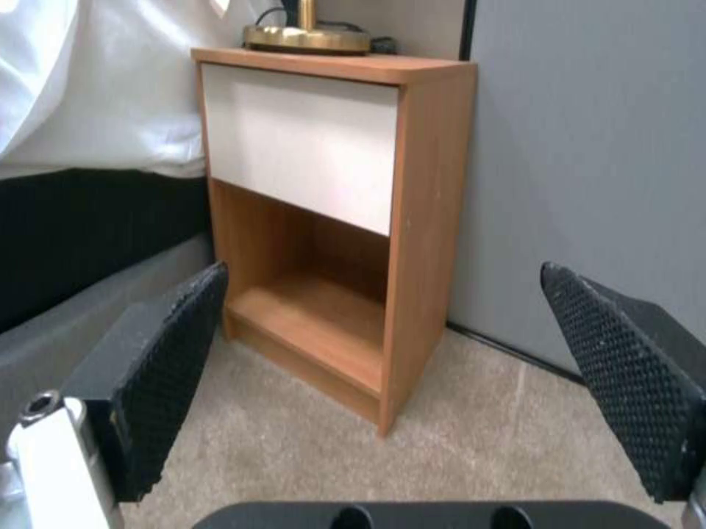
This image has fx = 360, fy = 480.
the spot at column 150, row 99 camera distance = 54.7 centimeters
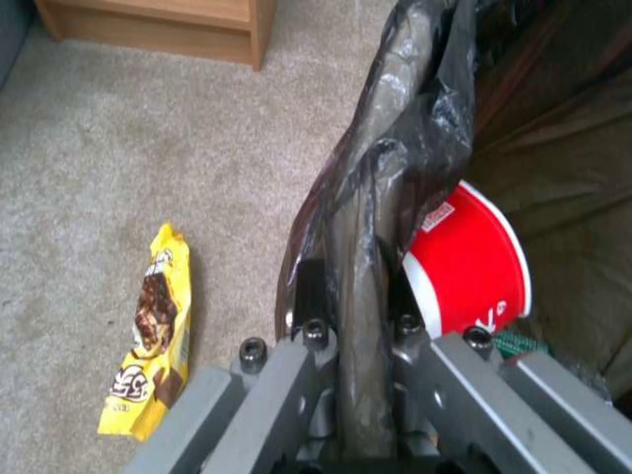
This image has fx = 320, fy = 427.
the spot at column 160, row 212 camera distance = 45.0 centimeters
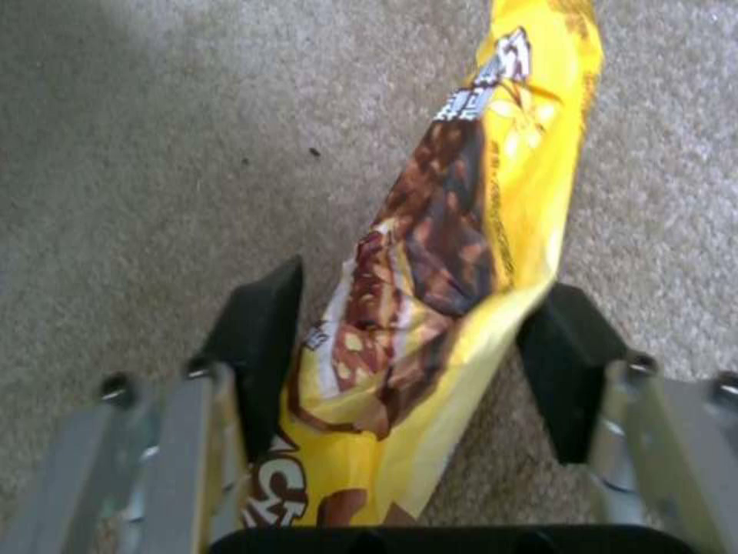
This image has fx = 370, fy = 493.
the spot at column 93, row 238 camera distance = 16.3 centimeters
